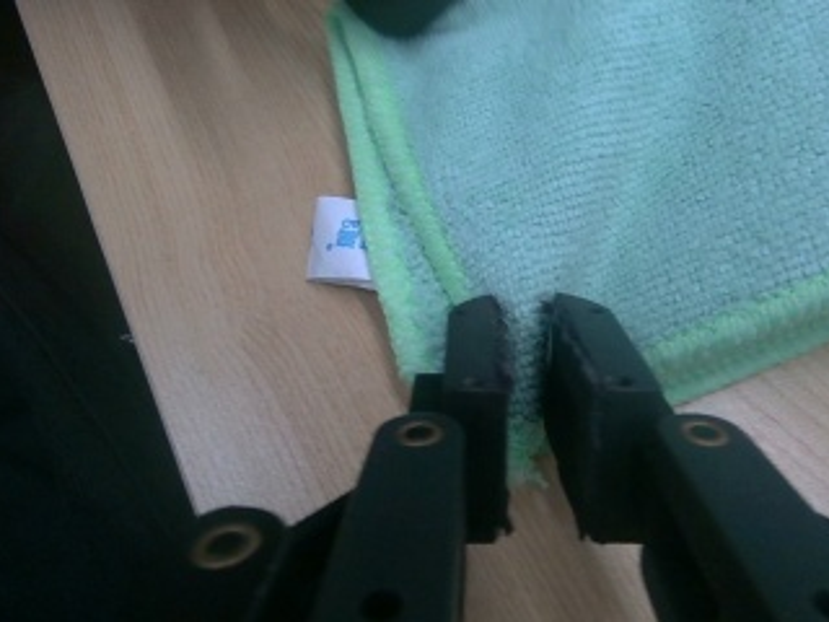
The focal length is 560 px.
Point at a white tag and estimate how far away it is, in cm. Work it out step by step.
Pixel: (338, 247)
Opposite edges: (340, 283), (349, 201)
Apparent size = √((349 − 340)² + (283 − 201)²) = 82 px
True size ≈ 2.0 cm
Distance = focal length × true size ÷ apparent size = 560 × 2.0 ÷ 82 = 13.7 cm
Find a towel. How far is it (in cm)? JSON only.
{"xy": [726, 164], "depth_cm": 10.6}
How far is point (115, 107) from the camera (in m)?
0.17
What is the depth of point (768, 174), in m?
0.10
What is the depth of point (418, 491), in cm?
6.0
